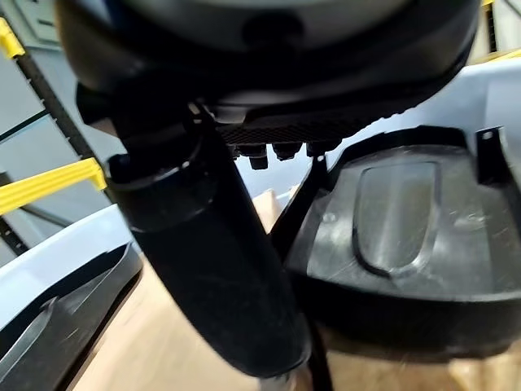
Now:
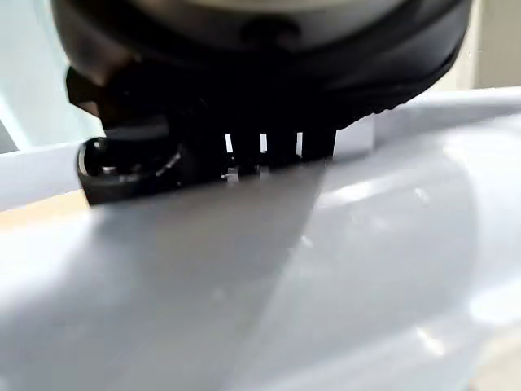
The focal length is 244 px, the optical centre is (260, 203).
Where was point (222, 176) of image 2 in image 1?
moved
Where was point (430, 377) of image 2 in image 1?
out of view
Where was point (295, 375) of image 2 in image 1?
out of view
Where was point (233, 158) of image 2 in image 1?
moved
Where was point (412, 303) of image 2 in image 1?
out of view
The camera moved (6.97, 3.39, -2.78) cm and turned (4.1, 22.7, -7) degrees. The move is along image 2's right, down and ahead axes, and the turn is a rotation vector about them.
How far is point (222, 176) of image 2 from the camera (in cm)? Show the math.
Match in image 1: it moved, so can't triangulate
Depth by eye ≈ 9.9 cm
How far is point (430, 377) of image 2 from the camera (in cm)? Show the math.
Match in image 1: out of view, so can't triangulate
Depth by eye ≈ 10.0 cm
